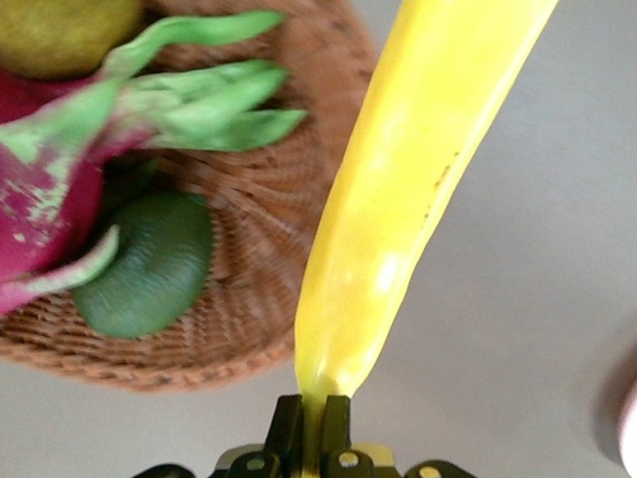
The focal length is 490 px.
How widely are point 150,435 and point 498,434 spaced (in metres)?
0.285

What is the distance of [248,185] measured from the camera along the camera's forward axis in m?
0.286

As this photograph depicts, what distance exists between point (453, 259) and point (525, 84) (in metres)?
0.122

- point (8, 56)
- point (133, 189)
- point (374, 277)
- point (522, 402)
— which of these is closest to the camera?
point (374, 277)

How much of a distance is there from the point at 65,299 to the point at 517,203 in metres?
0.286

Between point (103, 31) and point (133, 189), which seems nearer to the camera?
point (103, 31)

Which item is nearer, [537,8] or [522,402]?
[537,8]

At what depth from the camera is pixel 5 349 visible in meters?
0.262

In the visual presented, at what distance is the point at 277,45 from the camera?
0.763 feet

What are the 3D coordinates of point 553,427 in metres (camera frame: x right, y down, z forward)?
(0.206, 0.165, 0.415)

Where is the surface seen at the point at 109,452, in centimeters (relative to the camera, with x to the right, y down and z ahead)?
(-16.0, 16.4, 38.4)

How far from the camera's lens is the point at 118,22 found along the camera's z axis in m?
0.218

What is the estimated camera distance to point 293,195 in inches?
11.08

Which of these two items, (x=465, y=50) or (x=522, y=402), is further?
(x=522, y=402)

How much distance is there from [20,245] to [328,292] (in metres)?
0.135

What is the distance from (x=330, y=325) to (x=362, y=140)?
0.056 meters

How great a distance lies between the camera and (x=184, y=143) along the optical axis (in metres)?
0.244

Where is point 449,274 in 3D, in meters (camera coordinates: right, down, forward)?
(0.093, 0.025, 0.343)

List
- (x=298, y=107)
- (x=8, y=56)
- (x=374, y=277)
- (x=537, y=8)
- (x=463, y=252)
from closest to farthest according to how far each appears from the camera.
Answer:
(x=537, y=8)
(x=374, y=277)
(x=8, y=56)
(x=298, y=107)
(x=463, y=252)

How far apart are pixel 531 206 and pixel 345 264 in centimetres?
23.0

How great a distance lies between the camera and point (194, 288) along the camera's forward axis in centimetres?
25.5

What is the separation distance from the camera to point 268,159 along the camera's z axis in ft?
0.910

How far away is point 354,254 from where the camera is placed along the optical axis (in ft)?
0.465
